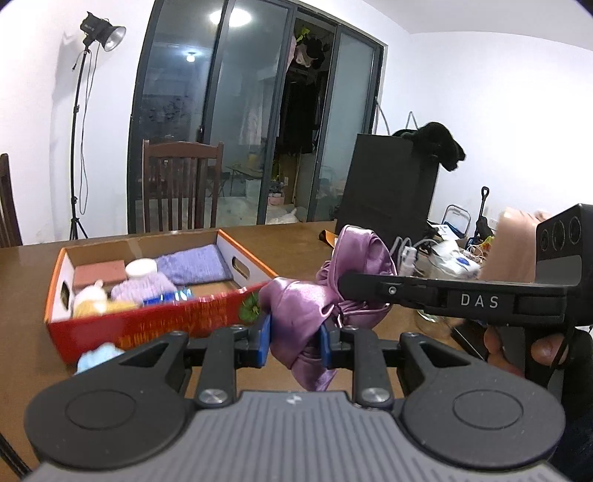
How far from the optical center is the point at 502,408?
4.4cm

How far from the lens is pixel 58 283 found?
11.27 inches

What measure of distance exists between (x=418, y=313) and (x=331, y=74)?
97.72 inches

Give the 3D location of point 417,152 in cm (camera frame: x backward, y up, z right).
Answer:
(-57.3, 22.2, 28.4)

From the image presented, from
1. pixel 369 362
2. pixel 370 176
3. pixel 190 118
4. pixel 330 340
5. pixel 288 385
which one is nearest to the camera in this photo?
pixel 369 362

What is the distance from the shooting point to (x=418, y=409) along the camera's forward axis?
52 millimetres

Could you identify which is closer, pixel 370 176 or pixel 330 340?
pixel 330 340

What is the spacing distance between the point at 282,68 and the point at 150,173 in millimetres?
1552

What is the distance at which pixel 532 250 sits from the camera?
0.340 meters

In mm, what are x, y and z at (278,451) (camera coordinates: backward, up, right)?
(-42, -38, -3)

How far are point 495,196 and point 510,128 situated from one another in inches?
26.44

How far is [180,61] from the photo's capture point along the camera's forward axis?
157.7 centimetres

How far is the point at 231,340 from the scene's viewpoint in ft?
0.310

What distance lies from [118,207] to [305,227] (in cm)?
150.8

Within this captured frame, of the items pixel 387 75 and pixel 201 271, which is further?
pixel 387 75

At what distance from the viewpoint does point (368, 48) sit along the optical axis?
230.8 cm

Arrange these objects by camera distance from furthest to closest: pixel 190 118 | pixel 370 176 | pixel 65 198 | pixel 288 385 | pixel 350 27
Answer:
pixel 350 27, pixel 190 118, pixel 65 198, pixel 370 176, pixel 288 385

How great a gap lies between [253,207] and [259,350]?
2.423 meters

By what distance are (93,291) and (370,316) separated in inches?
14.21

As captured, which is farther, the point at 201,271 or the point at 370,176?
the point at 370,176

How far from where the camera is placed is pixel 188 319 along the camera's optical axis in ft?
1.050

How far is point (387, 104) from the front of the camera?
2.596 metres

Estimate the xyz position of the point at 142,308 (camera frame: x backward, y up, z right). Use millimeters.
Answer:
(-280, -70, -177)
